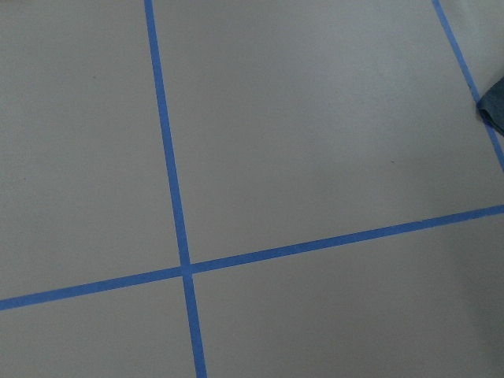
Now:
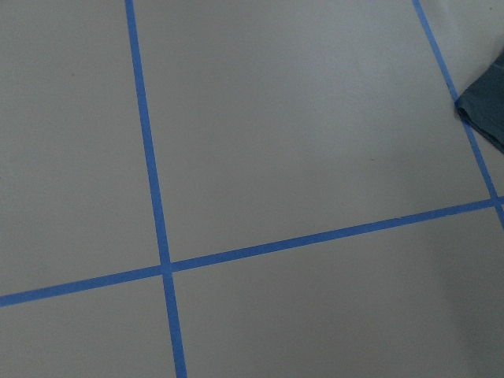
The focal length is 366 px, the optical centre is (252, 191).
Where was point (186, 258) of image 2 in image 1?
[205, 260]
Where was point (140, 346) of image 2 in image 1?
[161, 347]
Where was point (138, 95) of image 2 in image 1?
[159, 98]
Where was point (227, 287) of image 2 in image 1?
[246, 289]
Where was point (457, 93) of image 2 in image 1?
[479, 94]
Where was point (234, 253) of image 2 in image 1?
[253, 255]
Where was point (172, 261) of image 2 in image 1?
[191, 262]
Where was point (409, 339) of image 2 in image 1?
[431, 344]
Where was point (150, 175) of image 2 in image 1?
[170, 176]
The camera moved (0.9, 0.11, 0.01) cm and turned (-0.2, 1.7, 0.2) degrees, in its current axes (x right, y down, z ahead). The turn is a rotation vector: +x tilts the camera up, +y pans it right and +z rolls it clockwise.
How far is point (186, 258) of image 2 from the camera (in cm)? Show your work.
In image 1: (205, 260)
Lens distortion: small
Without the rotation = (205, 260) rotated by (0.2, -1.7, -0.2) degrees = (194, 259)
Parallax in x = 194 − 186 = 8 px, too small to triangulate
Estimated depth ≈ 38.3 cm
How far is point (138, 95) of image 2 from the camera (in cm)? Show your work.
In image 1: (159, 98)
Lens distortion: small
Without the rotation = (159, 98) rotated by (0.2, -1.7, -0.2) degrees = (147, 96)
Parallax in x = 147 − 138 = 9 px, too small to triangulate
Estimated depth ≈ 42.9 cm
